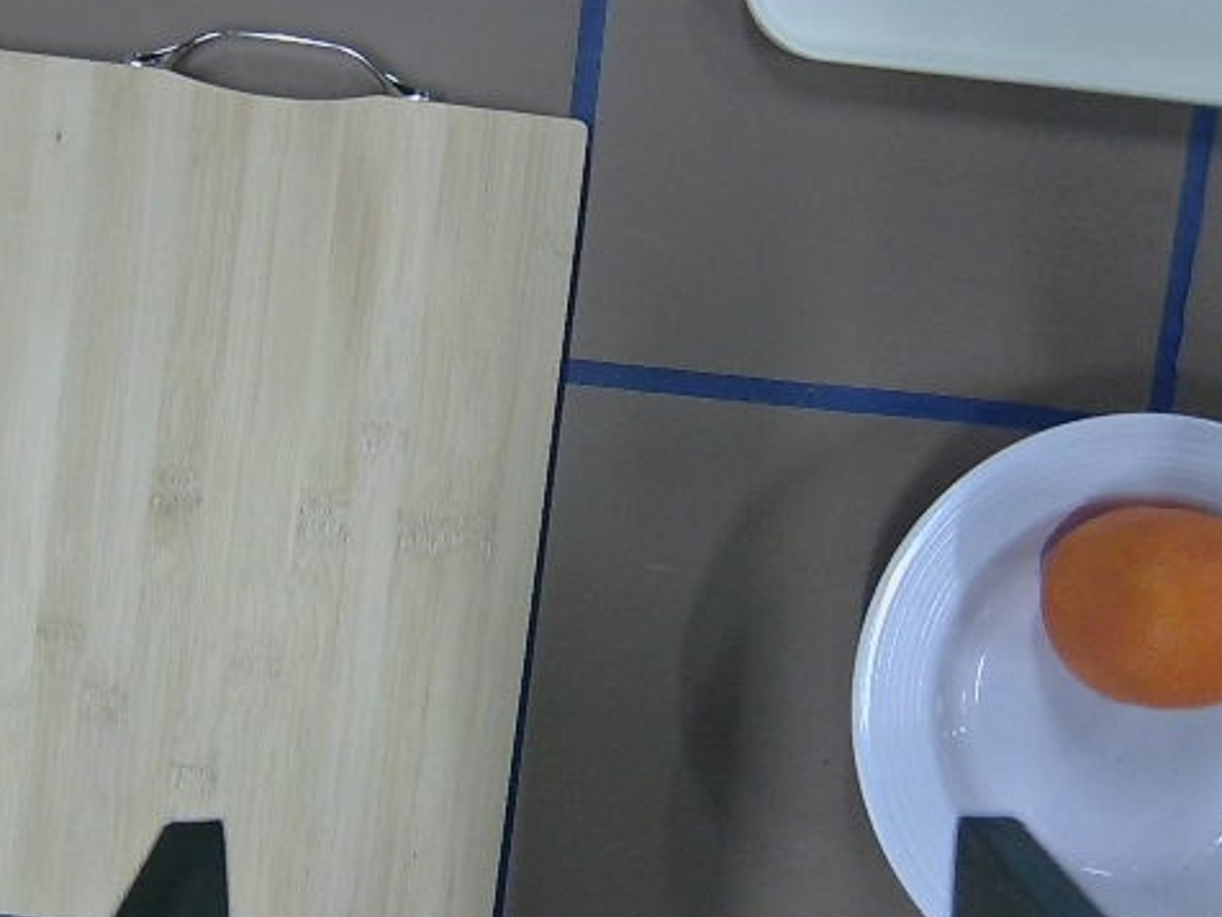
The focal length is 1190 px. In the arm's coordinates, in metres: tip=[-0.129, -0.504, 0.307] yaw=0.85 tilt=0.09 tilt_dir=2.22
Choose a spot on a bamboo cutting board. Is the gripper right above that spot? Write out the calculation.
Bamboo cutting board: at (237, 499)
Where the gripper would land: (513, 550)
Offset right in the picture ≈ -0.106 m
Offset up in the picture ≈ 0.022 m
Picture right, in the arm's axes = (cos(yaw), sin(yaw)) = (cos(0.85), sin(0.85)) = (0.660, 0.751)
Picture up, in the arm's axes = (-sin(yaw), cos(yaw)) = (-0.751, 0.660)
Move = offset right * picture right + offset up * picture up = -0.106 * (0.660, 0.751) + 0.022 * (-0.751, 0.660) = (-0.086, -0.065) m
New position = tip + move = (-0.129, -0.504) + (-0.086, -0.065) = (-0.215, -0.569) m
Length of the move = sqrt((-0.086)^2 + (-0.065)^2) = 0.108 m
Lined up (within 0.02 m)? 0.108 >= 0.02, so no
